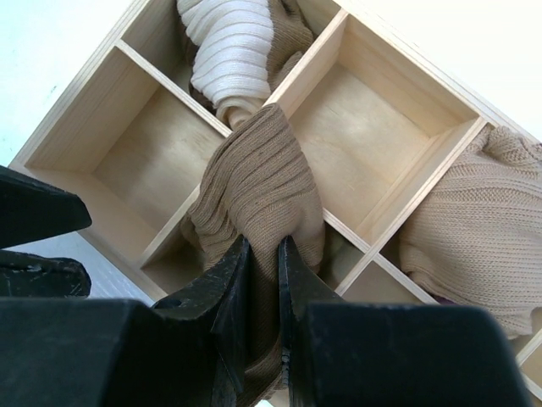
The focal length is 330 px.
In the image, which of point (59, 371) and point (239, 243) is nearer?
point (59, 371)

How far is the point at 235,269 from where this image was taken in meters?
0.102

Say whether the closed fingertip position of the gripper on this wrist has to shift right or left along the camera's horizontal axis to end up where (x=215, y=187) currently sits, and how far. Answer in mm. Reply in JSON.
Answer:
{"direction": "left", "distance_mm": 20}

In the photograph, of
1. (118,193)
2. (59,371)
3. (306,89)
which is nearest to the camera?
(59,371)

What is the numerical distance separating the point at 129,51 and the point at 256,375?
0.477 ft

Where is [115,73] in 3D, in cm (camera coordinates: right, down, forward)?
(-7.9, -6.2, 16.0)

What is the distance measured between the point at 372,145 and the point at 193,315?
0.156m

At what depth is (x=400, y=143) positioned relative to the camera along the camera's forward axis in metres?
0.189

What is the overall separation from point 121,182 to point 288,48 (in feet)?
0.420

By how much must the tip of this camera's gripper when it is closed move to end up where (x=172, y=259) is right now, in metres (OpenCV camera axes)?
(-0.049, 0.012, 0.023)

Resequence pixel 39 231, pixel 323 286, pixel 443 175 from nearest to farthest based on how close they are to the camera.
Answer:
1. pixel 323 286
2. pixel 39 231
3. pixel 443 175

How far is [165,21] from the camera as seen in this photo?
164 mm

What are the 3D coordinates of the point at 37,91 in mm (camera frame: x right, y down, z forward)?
(-152, -69, 208)

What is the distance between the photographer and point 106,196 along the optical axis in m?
0.193

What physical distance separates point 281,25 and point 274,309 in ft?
0.396

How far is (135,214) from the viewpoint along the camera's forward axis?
7.98 inches

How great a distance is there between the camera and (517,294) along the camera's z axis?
0.423 feet

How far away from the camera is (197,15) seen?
147 millimetres

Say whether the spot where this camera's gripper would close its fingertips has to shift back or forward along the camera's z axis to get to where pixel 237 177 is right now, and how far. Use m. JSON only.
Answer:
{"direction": "back", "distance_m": 0.020}

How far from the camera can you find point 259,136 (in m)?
0.128

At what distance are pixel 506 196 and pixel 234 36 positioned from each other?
129 millimetres

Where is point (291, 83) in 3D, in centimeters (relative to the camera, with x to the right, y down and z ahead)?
(0.6, -5.1, 14.4)

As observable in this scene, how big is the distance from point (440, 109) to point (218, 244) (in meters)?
0.122

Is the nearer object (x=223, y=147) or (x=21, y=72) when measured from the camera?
(x=223, y=147)

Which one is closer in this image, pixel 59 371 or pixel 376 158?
pixel 59 371

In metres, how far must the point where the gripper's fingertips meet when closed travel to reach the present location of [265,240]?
0.025

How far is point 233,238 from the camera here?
0.140m
